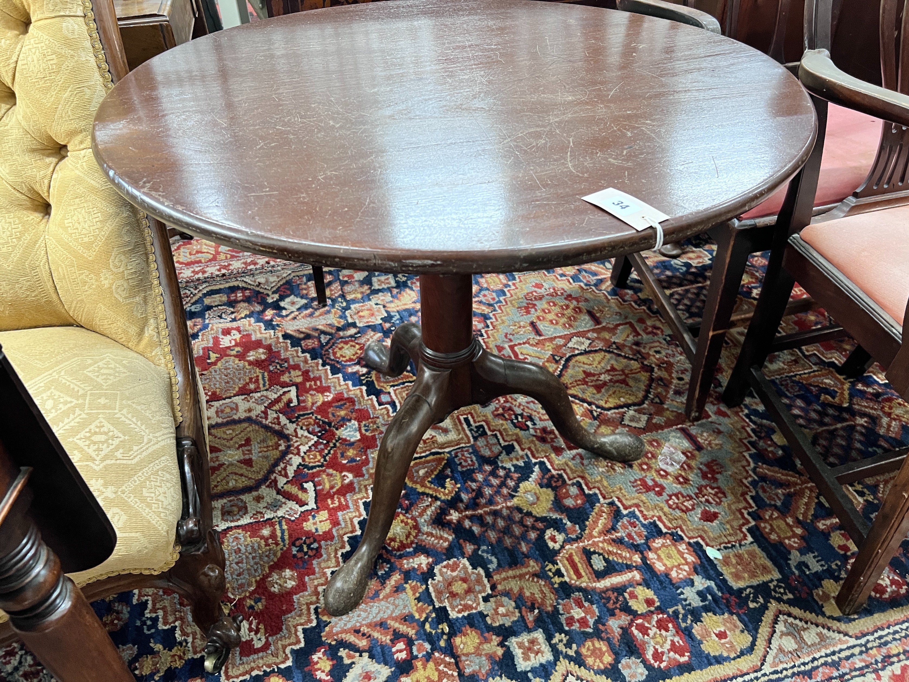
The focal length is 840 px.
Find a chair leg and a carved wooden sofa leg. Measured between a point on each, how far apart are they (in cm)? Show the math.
Chair leg: at (716, 312), depth ≈ 161.1 cm
Carved wooden sofa leg: at (207, 599), depth ≈ 128.2 cm
Difference in the image plane ≈ 98.3 cm
Depth difference = 161.1 - 128.2 = 32.9 cm
Straight-line distance = √(difference in the image plane² + depth difference²) = √(98.3² + 32.9²) = 103.7 cm
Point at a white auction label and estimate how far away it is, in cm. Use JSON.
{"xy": [626, 208], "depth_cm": 99.1}
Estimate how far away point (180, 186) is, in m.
1.050
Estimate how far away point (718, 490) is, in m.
1.621
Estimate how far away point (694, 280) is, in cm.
221.0
